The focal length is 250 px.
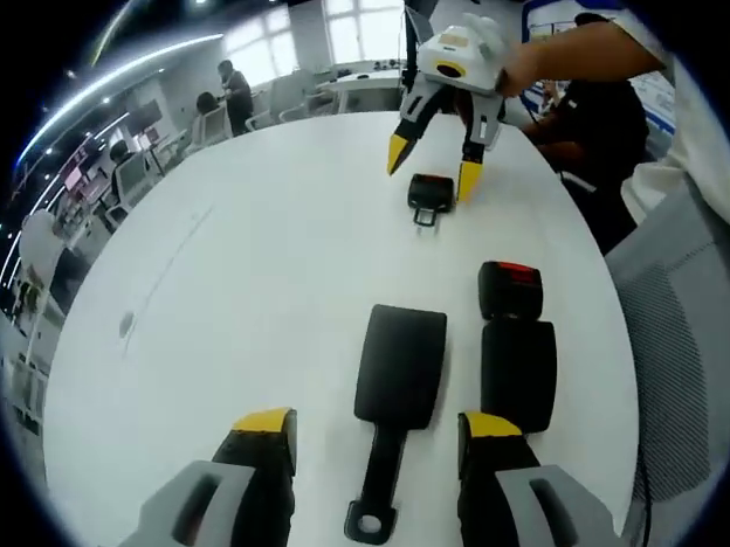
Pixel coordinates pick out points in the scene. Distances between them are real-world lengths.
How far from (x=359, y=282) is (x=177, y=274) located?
244 mm

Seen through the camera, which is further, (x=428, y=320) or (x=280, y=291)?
(x=280, y=291)

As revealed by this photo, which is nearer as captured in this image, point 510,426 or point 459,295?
point 510,426

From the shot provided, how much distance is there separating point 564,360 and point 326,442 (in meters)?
0.19

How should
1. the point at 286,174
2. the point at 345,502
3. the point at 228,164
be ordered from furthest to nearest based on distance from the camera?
the point at 228,164 → the point at 286,174 → the point at 345,502

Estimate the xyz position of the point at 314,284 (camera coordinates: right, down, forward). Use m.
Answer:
(-0.044, 0.009, 0.214)

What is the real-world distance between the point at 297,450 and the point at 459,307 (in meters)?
0.16

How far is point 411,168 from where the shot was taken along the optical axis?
33.5 cm

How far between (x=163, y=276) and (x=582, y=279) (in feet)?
1.67

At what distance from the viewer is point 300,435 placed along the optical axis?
0.442 ft

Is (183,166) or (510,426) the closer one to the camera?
(510,426)

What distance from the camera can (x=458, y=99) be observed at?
0.723 ft

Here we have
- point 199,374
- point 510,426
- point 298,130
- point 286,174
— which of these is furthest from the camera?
point 298,130

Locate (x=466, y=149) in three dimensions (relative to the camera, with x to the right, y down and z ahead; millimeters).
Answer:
(104, -134, 224)

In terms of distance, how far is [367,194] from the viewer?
29.6 cm

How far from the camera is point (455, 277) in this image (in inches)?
7.98

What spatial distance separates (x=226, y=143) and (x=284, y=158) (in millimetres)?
470

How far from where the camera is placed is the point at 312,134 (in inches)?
20.34

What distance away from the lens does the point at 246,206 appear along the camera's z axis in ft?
1.07

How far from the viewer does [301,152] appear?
43.9cm

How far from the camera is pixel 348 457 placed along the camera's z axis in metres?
0.12

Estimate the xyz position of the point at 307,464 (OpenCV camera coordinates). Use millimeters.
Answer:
(-39, 121, 121)

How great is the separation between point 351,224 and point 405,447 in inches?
8.35
